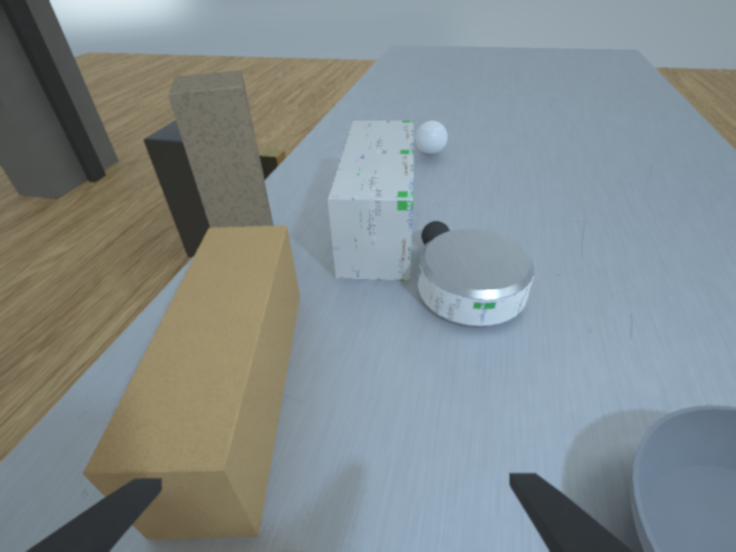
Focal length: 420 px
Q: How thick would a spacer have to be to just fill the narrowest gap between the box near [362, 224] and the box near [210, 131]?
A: Around 6 centimetres.
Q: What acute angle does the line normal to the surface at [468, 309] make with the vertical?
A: Around 90 degrees.
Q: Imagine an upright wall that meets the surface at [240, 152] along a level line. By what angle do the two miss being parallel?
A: Around 0 degrees.
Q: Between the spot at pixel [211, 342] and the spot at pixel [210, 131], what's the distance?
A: Around 18 centimetres.
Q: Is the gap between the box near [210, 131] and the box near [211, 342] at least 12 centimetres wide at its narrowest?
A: No.
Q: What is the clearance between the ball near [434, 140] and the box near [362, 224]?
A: Around 8 centimetres.
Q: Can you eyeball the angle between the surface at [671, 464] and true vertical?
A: Around 33 degrees.
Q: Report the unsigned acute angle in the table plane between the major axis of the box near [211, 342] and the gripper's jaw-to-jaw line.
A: Around 90 degrees.
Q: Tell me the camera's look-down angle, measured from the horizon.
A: Around 40 degrees.
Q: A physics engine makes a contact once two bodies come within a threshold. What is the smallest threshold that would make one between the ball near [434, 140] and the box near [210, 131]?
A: Around 22 centimetres.
